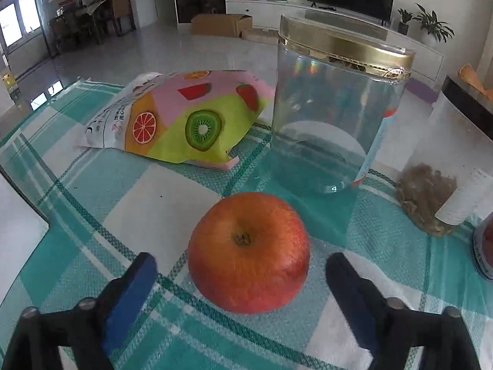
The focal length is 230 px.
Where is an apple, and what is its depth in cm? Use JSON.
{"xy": [250, 246], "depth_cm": 9.7}
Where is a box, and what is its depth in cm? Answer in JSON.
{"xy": [208, 25], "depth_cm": 203.1}
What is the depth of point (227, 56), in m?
1.716
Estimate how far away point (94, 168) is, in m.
0.205
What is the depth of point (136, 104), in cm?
19.9
